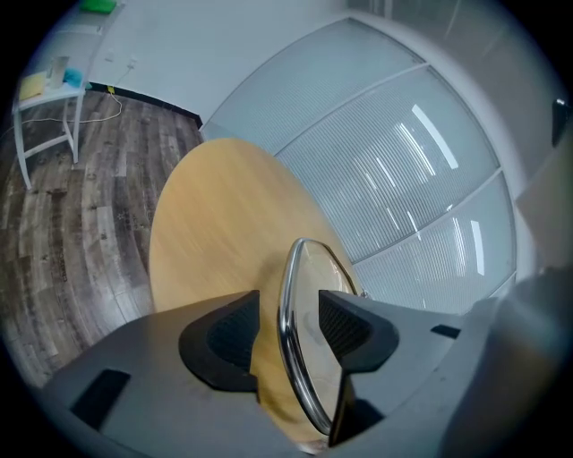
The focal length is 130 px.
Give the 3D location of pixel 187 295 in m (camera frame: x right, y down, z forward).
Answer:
(-0.087, 0.059, 0.093)

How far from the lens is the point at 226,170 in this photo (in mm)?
230

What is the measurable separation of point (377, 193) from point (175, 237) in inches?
41.01

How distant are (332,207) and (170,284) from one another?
0.979 metres

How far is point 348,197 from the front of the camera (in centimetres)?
89.8

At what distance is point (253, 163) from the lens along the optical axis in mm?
355

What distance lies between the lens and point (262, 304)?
15.4cm

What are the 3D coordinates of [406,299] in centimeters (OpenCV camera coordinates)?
(96.6, 58.9, 81.8)

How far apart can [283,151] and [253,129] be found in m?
0.410

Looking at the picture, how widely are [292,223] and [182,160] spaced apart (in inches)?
11.13

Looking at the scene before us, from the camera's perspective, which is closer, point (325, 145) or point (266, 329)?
point (266, 329)

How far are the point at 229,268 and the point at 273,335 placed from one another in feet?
0.319

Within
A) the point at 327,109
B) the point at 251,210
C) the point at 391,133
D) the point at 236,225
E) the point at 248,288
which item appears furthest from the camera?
the point at 327,109

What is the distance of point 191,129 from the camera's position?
119.6 cm

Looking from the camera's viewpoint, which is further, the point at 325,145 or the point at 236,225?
the point at 325,145

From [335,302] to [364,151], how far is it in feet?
3.466

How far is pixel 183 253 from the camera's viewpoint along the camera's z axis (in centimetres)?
10.8

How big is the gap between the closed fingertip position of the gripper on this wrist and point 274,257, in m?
0.120

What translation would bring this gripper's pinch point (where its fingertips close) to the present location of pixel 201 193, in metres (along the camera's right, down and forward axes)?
(-0.124, -0.099, 0.050)

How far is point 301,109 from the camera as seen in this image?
2.918 feet

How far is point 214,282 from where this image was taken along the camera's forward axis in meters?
0.121

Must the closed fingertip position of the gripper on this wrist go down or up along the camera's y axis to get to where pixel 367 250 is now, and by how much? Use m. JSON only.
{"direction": "down", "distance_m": 0.112}

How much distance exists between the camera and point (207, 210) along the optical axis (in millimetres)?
156

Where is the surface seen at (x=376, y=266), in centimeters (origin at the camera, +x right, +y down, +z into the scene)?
(65.3, 28.9, 88.5)

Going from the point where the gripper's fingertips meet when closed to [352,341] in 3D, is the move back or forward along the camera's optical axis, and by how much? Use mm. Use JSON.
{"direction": "back", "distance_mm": 56}

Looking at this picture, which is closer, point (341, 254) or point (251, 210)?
point (251, 210)

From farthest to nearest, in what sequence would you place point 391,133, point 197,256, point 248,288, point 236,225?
point 391,133 → point 236,225 → point 248,288 → point 197,256
